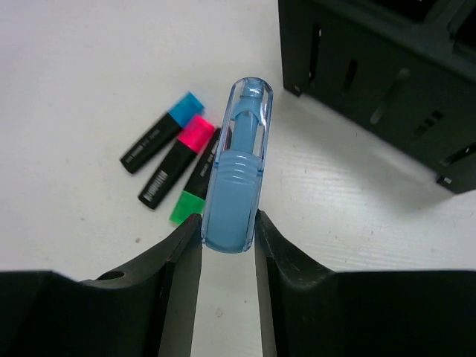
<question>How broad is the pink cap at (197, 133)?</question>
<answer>about 2.6 cm</answer>
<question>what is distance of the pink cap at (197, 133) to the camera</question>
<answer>about 29.6 cm</answer>
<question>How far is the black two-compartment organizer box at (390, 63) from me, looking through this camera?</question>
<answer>about 17.2 cm</answer>
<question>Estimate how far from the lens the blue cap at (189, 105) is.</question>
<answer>about 30.3 cm</answer>
